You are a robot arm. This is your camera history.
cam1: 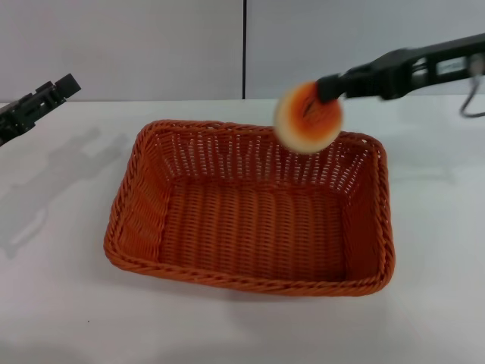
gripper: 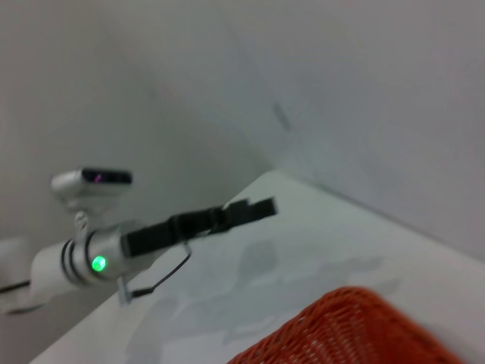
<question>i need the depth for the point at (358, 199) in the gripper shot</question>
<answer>roughly 66.1 cm</answer>
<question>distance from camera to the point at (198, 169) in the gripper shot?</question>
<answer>roughly 116.6 cm</answer>
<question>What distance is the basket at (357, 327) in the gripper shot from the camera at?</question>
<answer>roughly 45.7 cm</answer>
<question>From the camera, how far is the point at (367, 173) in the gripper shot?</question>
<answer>roughly 58.6 cm</answer>
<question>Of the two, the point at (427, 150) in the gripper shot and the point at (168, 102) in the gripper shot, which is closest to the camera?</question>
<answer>the point at (427, 150) in the gripper shot</answer>
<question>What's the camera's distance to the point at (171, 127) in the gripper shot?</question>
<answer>roughly 110.1 cm</answer>
